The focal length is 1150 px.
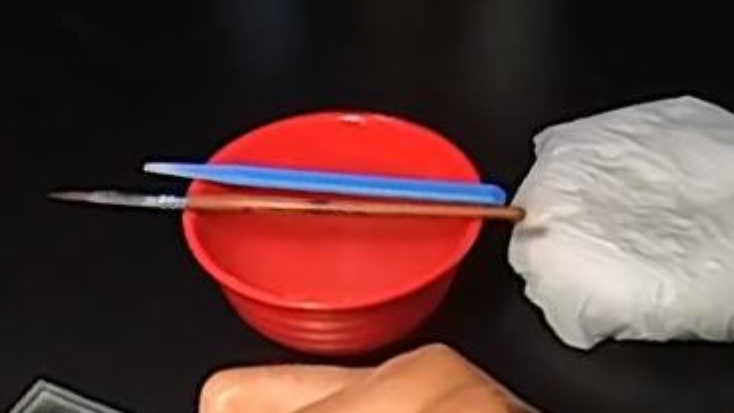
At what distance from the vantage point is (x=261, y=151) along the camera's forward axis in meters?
0.46

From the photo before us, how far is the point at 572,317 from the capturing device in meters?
0.43

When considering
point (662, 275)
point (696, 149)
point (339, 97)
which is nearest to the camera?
point (662, 275)

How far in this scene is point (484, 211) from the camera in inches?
16.64

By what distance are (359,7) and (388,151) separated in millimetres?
269

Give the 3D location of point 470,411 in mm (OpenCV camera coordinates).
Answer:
(21, 42, 239)

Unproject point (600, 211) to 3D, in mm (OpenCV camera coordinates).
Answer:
(91, 2, 448)

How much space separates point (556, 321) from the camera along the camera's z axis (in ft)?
1.45

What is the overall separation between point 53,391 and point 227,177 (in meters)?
0.10

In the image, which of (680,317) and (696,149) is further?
(696,149)

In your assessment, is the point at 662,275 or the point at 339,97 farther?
the point at 339,97

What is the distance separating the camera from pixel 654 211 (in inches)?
17.60

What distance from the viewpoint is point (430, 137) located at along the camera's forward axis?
46.4 cm

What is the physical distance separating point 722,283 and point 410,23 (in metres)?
0.34

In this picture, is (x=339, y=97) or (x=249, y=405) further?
(x=339, y=97)

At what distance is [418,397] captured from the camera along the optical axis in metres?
0.25

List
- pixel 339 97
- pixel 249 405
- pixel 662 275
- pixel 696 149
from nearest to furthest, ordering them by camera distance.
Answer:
1. pixel 249 405
2. pixel 662 275
3. pixel 696 149
4. pixel 339 97

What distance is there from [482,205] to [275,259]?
3.38 inches

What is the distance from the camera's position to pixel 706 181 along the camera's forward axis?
45.6 cm

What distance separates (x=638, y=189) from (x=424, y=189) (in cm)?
9.0

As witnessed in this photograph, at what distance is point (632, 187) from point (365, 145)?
0.11m

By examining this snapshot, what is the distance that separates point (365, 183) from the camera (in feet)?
1.43

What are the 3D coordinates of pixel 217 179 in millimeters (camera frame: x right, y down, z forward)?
(-58, -11, 446)
